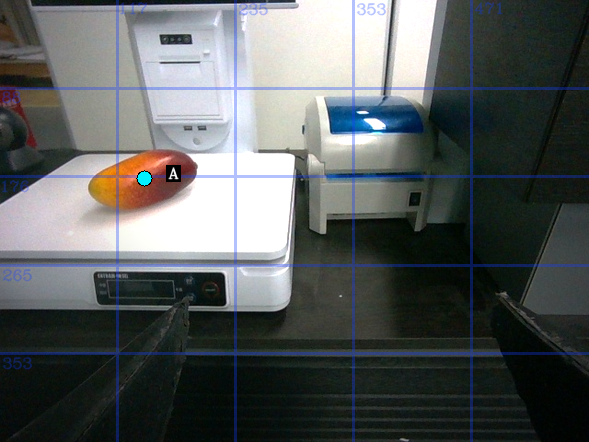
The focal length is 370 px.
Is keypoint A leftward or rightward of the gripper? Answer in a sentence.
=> The answer is left.
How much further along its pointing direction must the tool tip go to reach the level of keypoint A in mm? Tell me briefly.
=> Approximately 299 millimeters.
